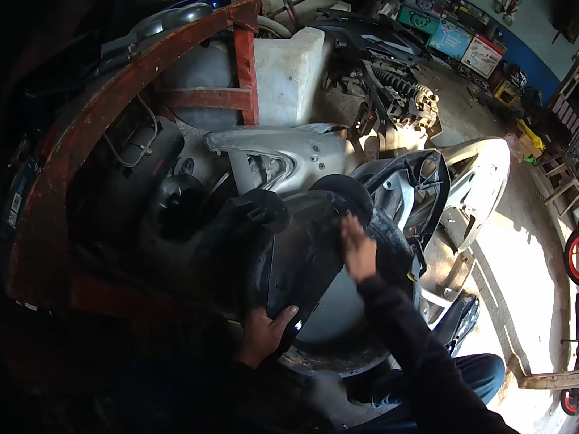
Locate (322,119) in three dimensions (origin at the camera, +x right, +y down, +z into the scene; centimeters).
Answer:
(15.4, -49.5, 103.7)

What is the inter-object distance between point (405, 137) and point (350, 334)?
634 millimetres

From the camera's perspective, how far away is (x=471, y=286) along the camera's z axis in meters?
0.719

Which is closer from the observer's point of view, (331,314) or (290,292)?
(290,292)

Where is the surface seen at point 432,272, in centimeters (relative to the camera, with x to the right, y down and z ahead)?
(58.6, 22.9, 76.3)

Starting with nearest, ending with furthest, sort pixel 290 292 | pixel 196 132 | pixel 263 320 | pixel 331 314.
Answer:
pixel 263 320, pixel 290 292, pixel 331 314, pixel 196 132

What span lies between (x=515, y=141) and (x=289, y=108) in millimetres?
1871

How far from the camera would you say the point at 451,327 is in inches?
23.44

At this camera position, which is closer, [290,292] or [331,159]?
[290,292]

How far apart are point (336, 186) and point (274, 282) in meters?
0.355

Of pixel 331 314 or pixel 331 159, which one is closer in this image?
pixel 331 314

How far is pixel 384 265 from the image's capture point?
623 millimetres

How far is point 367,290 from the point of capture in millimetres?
387

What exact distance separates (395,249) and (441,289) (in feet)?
1.240

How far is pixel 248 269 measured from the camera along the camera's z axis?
1.687ft

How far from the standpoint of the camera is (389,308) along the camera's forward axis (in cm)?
33.3

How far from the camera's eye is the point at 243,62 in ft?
1.935

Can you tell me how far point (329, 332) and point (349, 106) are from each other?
3.695 feet

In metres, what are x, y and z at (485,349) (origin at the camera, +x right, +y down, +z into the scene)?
(0.876, 0.609, 0.573)

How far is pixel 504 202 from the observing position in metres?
0.876

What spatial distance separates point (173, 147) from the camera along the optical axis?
726 millimetres

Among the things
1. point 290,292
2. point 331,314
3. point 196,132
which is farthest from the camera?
point 196,132

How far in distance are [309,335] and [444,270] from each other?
25.63 inches
